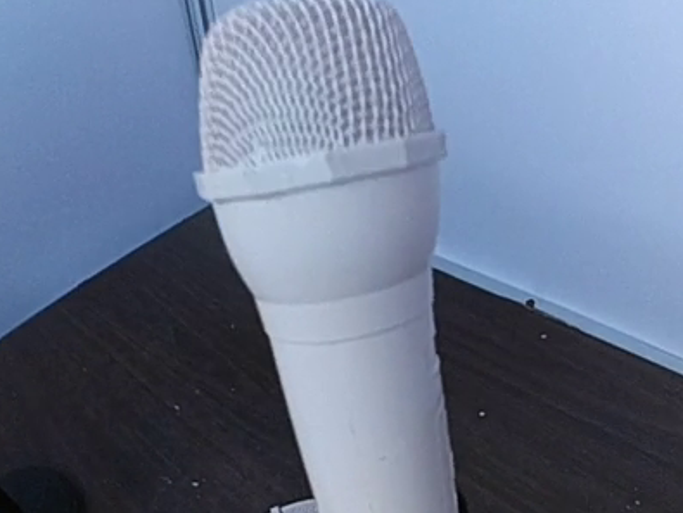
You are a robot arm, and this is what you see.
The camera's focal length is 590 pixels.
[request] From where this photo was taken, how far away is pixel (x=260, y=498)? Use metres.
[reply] 0.414
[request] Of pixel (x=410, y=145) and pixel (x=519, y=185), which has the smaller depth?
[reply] pixel (x=410, y=145)
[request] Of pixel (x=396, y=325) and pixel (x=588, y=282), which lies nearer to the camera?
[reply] pixel (x=396, y=325)
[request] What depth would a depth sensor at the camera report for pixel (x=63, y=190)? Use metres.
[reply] 0.694
